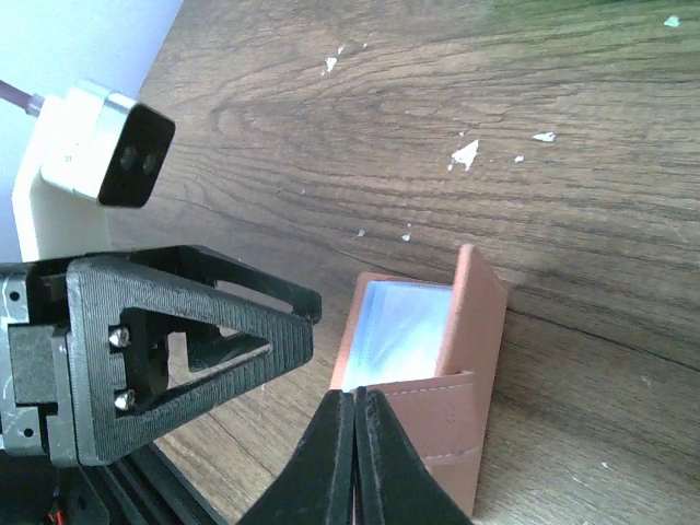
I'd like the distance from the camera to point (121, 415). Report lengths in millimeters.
138 millimeters
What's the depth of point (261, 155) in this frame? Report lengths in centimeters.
35.8 centimeters
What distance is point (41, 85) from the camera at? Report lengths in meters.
0.538 meters
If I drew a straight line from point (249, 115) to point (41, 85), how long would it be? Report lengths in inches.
13.7 inches
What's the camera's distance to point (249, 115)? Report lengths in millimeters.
390 millimeters
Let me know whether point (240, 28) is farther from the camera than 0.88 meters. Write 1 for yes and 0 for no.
0
